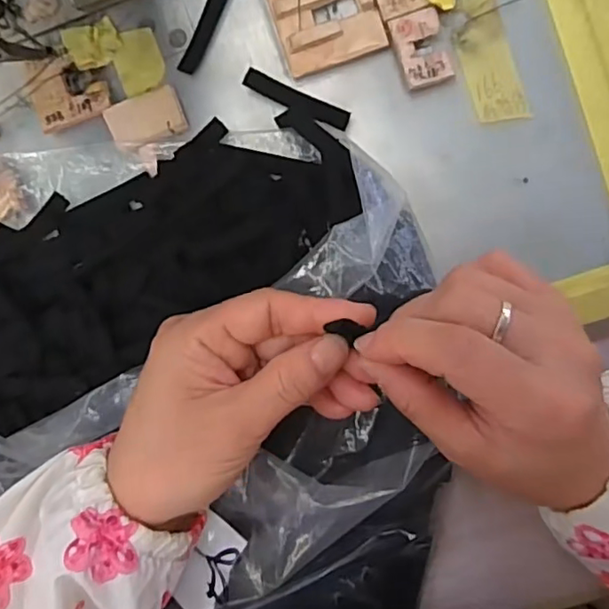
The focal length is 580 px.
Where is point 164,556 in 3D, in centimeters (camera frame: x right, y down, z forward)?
(-5.4, 9.8, 22.5)

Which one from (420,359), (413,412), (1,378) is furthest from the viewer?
(1,378)

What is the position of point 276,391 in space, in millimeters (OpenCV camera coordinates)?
(-10, 32, 210)

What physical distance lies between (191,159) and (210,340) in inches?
4.15

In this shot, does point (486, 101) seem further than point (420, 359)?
Yes

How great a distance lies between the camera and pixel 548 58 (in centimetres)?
27.4

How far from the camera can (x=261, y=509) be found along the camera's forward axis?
253 mm

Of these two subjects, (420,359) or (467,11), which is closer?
(420,359)

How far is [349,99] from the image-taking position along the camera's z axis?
0.282 metres

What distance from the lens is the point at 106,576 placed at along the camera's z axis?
0.698 ft

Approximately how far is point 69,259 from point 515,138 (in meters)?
0.223

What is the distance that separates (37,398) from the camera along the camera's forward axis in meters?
0.272

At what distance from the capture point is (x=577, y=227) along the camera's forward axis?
0.918ft

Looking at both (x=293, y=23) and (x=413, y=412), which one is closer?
(x=413, y=412)

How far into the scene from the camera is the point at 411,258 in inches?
10.27

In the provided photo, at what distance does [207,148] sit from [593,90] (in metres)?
0.185

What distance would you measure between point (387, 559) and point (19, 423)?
19.1cm

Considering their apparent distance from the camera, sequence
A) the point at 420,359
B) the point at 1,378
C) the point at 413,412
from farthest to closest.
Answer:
1. the point at 1,378
2. the point at 413,412
3. the point at 420,359

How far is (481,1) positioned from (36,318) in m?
0.261

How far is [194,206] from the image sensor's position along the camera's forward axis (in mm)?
271

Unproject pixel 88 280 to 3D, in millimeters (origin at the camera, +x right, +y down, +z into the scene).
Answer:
(-104, -12, 278)

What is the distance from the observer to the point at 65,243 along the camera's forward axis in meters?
0.287

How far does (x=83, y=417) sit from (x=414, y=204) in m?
0.184
